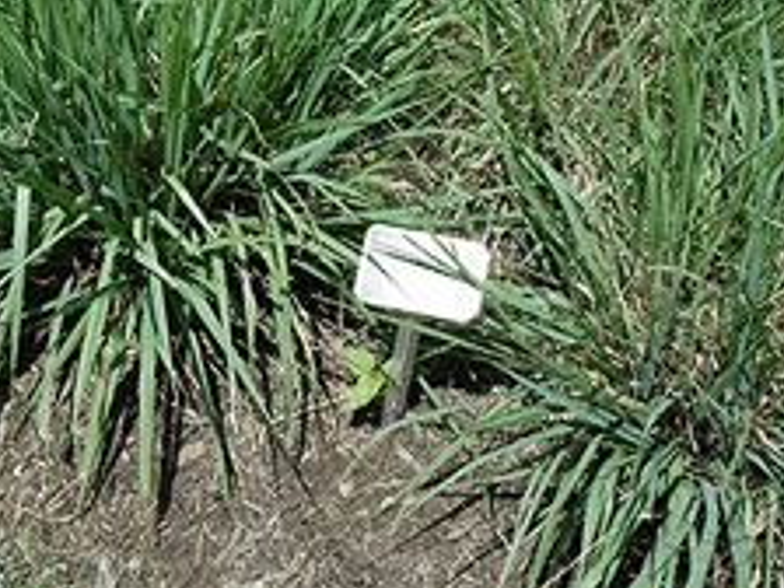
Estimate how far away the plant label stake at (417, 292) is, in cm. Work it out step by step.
Endpoints: (386, 225), (386, 425)
Actual size ≈ 27.3 cm
Apparent size = 425 − 225 = 200 px
Focal length ≈ 1830 px
Depth = focal length × actual size ÷ apparent size = 1830 × 27.3 ÷ 200 = 249.8 cm
